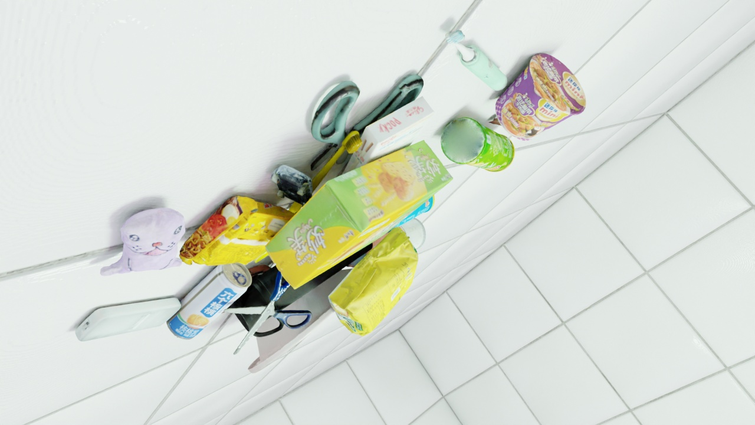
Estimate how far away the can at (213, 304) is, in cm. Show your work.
Edges: (171, 332), (245, 266)
Real span across the line of sight ≈ 14.2 cm
Apparent span = √((245 − 171)² + (332 − 266)²) = 99 px
Focal length ≈ 540 px
Depth = focal length × real span / apparent span = 540 × 14.2 / 99 = 77.5 cm
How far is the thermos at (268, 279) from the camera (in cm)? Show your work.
Edges: (265, 336), (367, 245)
Real span across the line of sight ≈ 22.1 cm
Apparent span = √((367 − 265)² + (336 − 245)²) = 137 px
Depth = focal length × real span / apparent span = 540 × 22.1 / 137 = 87.1 cm
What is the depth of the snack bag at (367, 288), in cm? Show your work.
Edges: (412, 243), (342, 323)
Real span across the line of sight ≈ 17.7 cm
Apparent span = √((412 − 342)² + (323 − 243)²) = 106 px
Depth = focal length × real span / apparent span = 540 × 17.7 / 106 = 90.2 cm
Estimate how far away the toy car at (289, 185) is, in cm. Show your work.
Edges: (271, 176), (312, 192)
Real span across the line of sight ≈ 5.2 cm
Apparent span = √((312 − 271)² + (192 − 176)²) = 44 px
Depth = focal length × real span / apparent span = 540 × 5.2 / 44 = 63.8 cm
